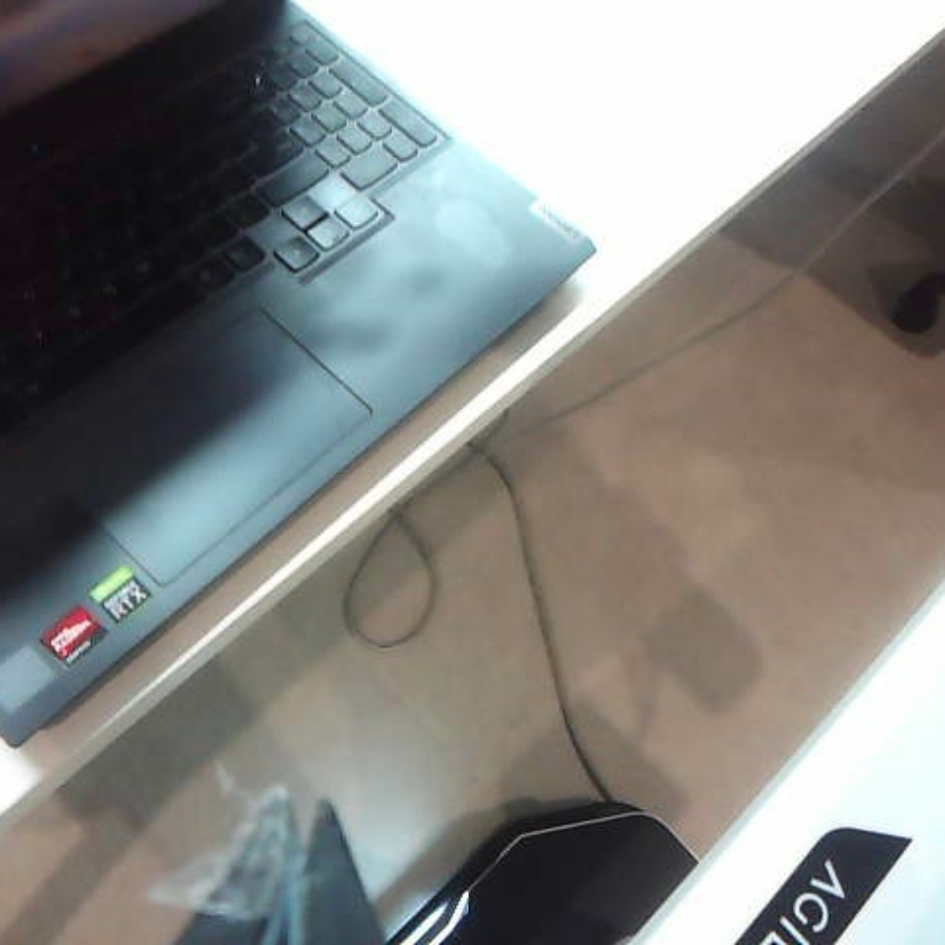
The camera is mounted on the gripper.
Suppose a sheet of paper hides the photo's left half. Would most of the touchpad at 213,434 be hidden?
A: yes
B: no
A
Would a gripper entering from the right border of the photo reach the touchpad at 213,434 sooner than one entering from the left border?
A: yes
B: no
B
